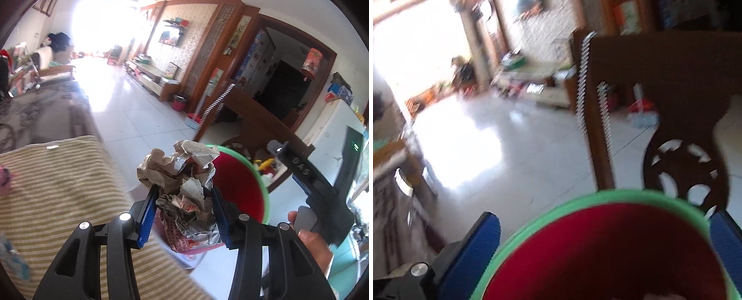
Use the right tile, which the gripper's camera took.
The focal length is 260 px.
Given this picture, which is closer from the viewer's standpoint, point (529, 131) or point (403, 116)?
point (529, 131)

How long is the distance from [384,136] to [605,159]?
3198 mm

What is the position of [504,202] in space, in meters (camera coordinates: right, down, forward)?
(-0.369, 0.353, 1.729)

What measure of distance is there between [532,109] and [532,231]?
287.5 cm

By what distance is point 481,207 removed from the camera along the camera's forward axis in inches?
69.58

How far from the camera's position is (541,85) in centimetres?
290.8

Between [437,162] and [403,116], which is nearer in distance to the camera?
[437,162]

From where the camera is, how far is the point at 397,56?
159.56 inches

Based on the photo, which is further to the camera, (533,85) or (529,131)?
(533,85)

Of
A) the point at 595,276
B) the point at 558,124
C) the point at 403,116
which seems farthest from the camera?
the point at 403,116

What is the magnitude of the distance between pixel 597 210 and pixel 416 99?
17.415 ft

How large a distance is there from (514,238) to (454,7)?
17.377 ft

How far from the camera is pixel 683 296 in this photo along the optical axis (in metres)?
0.264

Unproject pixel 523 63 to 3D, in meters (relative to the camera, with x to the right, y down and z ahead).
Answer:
(-0.525, -1.238, 3.617)

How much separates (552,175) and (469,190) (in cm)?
72.3

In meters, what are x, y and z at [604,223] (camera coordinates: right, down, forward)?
(0.053, 0.086, 0.293)

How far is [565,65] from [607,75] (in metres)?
2.562

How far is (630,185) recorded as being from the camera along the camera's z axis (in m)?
1.447

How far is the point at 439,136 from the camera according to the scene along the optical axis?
340.4 cm

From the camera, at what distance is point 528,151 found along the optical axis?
2229 mm

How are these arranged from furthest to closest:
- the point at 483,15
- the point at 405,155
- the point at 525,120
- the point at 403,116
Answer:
the point at 483,15 → the point at 403,116 → the point at 525,120 → the point at 405,155

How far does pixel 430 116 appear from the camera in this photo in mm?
4594

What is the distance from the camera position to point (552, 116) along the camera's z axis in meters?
2.705
